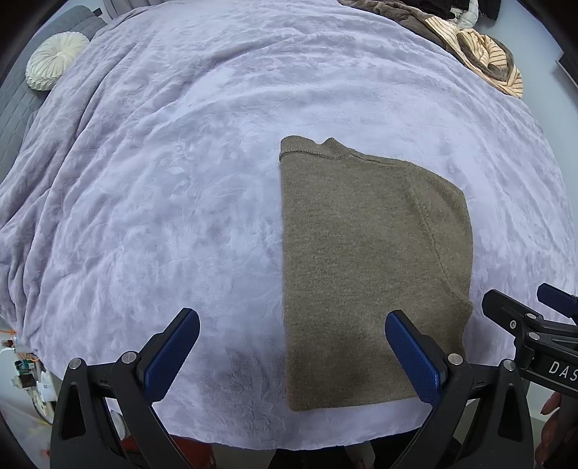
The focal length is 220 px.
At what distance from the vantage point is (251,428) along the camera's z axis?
0.652 feet

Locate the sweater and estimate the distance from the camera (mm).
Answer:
[367,267], 205 mm

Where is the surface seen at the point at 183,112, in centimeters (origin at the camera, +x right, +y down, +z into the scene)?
(-18.6, -23.2, 30.8)

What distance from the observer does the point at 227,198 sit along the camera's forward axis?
0.892ft

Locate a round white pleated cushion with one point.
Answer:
[53,69]

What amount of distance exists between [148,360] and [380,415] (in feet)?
0.876

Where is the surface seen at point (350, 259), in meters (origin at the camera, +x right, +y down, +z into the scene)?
(0.057, 0.013, 0.206)

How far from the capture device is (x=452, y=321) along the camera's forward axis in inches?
7.41

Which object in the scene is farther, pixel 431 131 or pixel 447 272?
pixel 431 131

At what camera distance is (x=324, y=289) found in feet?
0.655

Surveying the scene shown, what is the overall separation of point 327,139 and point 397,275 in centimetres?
18.9

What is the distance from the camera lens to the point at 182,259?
0.828 feet

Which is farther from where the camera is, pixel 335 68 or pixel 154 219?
pixel 335 68

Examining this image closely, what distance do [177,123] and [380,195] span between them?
0.331 m

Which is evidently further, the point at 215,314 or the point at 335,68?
the point at 335,68

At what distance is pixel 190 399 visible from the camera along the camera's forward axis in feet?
0.683

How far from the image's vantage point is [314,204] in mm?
223

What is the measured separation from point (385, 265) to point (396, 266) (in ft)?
0.042

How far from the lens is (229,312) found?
9.27 inches
